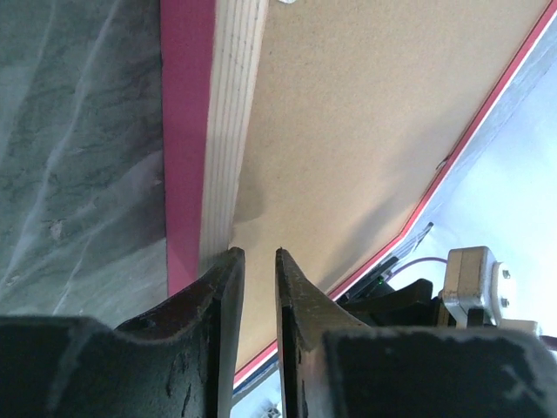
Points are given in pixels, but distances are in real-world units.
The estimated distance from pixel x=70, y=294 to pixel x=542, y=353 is 13cm.
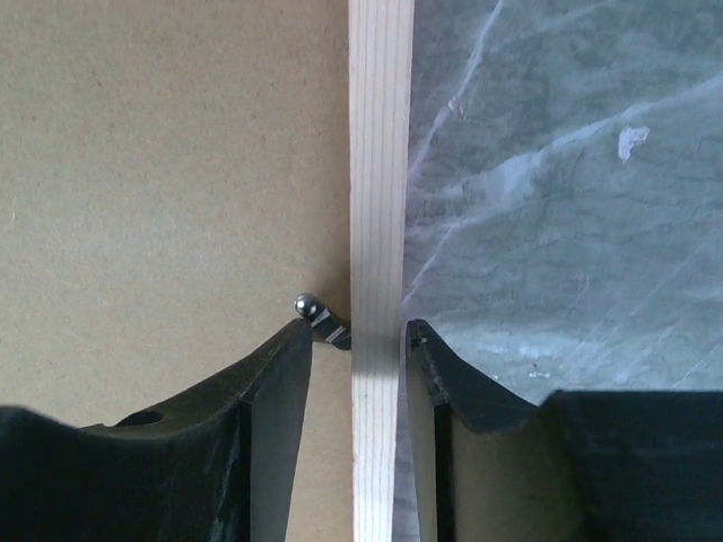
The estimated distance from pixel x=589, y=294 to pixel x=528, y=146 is 5cm.
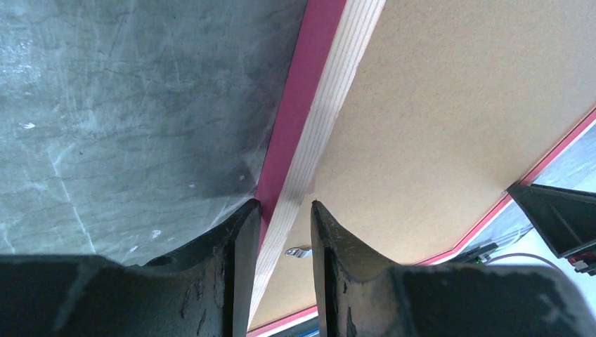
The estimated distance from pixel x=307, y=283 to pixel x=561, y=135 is 28cm.
